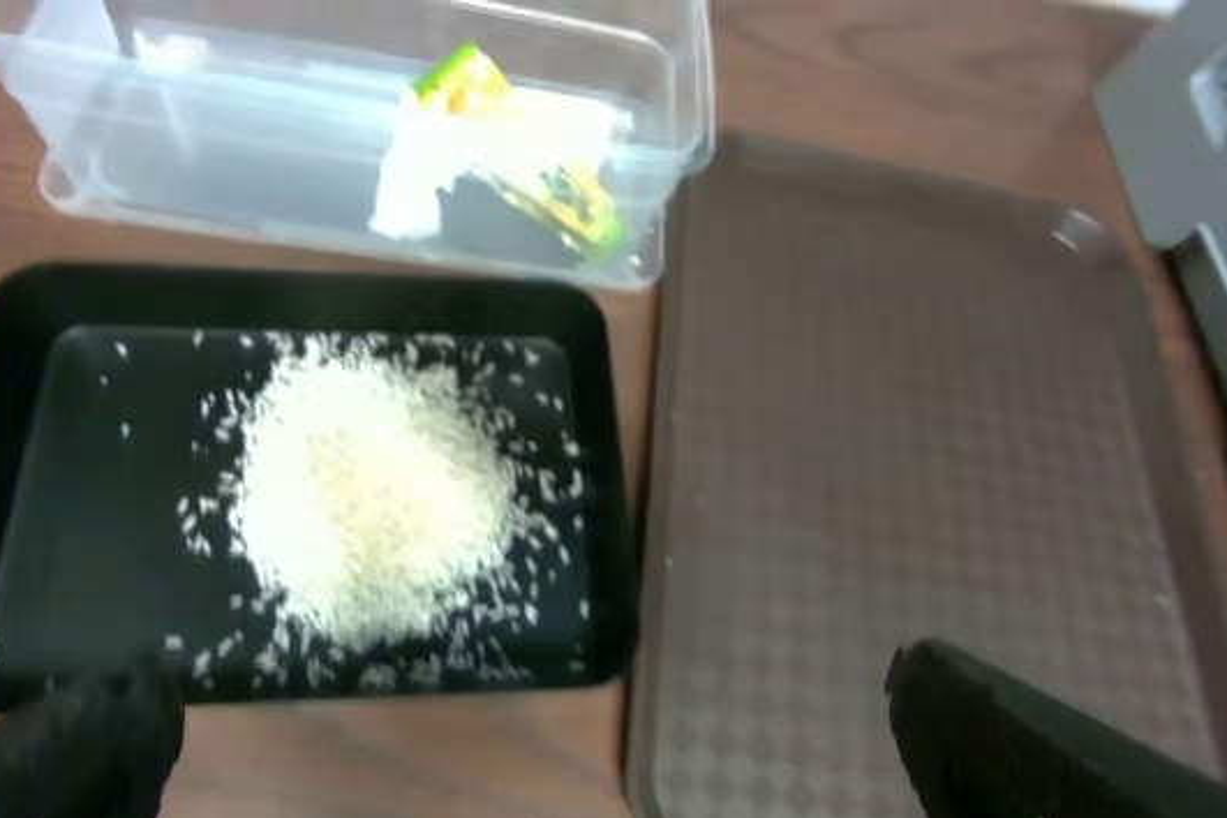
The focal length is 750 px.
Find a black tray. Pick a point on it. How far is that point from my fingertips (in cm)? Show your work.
Where the fingertips would meet: pixel (522, 683), depth ≈ 9.5 cm
Black tray: pixel (54, 578), depth ≈ 30.5 cm
Ahead = object depth - fingertip depth = 30.5 - 9.5 = 21.0 cm
Right of the fingertips ≈ -19.4 cm
Down from the fingertips ≈ 3.3 cm
Straight-line distance = sqrt(ahead^2 + right^2 + down^2) = sqrt(21.0^2 + (-19.4)^2 + 3.3^2) = 28.8 cm
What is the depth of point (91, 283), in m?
0.334
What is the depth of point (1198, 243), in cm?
46.1
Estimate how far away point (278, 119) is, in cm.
31.5
